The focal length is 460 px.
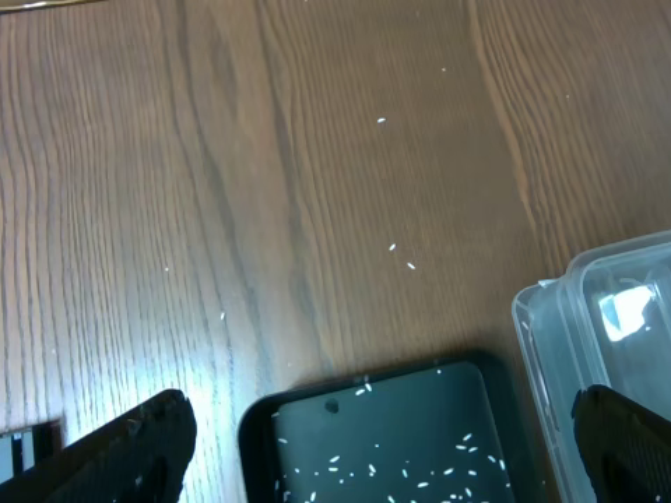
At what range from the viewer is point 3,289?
14.14 inches

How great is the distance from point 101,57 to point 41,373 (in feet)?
0.848

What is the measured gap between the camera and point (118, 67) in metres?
0.401

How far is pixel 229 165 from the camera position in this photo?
37.8 cm

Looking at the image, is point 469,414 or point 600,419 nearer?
point 600,419

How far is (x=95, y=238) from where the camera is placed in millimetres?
367

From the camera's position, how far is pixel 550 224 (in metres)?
0.359

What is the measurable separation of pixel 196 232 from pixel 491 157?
0.248 metres

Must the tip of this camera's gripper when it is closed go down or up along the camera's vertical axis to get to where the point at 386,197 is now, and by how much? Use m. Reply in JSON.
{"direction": "up", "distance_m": 0.078}

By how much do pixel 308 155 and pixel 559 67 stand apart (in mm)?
242

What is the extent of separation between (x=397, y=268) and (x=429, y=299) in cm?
3.5

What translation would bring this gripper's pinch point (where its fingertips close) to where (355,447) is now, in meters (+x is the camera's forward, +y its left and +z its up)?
(0.231, -0.006, -0.107)

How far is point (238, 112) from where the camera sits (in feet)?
1.273

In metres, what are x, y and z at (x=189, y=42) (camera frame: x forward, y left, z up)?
(0.404, 0.125, 0.180)

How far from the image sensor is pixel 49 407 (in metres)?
0.339

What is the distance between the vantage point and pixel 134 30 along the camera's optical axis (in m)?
0.409

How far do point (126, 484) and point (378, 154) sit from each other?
328 millimetres

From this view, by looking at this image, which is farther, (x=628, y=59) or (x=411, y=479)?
(x=628, y=59)

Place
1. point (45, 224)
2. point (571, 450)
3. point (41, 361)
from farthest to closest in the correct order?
point (45, 224)
point (41, 361)
point (571, 450)

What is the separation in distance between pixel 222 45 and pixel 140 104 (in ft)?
0.282

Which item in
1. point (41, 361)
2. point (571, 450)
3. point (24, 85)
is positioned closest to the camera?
point (571, 450)

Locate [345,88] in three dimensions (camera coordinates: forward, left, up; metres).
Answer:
(0.391, -0.010, 0.140)

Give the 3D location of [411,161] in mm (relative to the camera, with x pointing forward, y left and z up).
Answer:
(375, -64, 75)

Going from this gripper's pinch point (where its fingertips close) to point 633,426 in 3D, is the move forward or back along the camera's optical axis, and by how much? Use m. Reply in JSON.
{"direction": "back", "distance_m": 0.024}

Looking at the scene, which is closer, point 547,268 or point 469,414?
point 469,414

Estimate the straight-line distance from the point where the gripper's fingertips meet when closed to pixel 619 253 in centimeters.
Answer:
22.4

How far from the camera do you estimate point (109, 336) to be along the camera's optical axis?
350 mm
